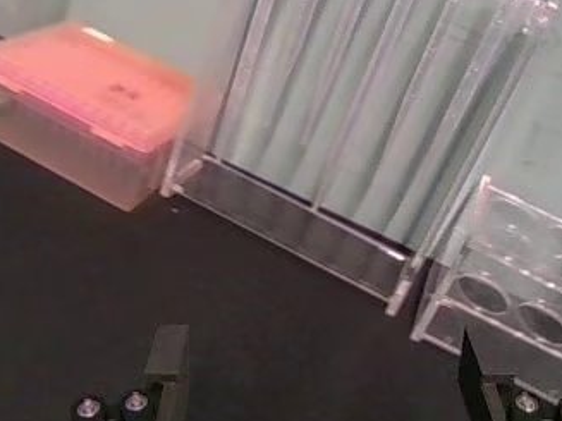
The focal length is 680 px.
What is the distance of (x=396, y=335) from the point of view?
14.76 inches

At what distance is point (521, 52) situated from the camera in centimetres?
34.1

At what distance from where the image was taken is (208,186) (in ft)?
1.413

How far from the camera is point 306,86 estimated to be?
418 millimetres

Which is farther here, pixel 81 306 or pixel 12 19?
pixel 12 19

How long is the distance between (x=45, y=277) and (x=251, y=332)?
10.2 cm

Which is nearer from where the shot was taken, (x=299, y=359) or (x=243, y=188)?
(x=299, y=359)

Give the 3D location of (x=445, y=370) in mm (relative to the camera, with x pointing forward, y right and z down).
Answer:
(366, 87, 83)

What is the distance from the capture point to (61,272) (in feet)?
1.097

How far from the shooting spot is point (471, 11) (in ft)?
1.172

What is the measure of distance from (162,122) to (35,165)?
81 mm

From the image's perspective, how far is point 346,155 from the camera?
0.428 meters

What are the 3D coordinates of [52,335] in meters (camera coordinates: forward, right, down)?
(0.303, -0.099, 0.054)

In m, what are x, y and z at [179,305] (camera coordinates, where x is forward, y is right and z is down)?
(0.343, -0.050, 0.046)

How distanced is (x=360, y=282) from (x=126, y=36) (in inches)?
8.84

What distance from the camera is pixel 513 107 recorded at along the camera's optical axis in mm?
385

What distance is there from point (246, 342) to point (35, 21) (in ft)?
0.796

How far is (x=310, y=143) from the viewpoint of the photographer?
43.5cm

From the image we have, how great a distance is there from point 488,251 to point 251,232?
0.451 feet

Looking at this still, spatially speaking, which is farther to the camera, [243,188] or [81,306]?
[243,188]

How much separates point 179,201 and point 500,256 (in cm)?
18.7
